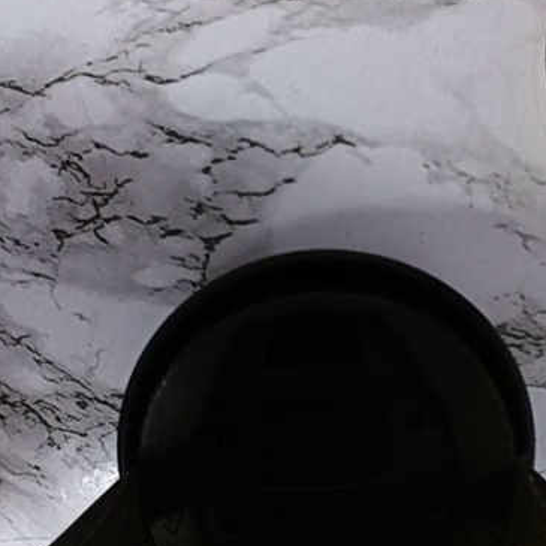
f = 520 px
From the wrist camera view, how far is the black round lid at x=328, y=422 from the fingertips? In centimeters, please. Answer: 2.1
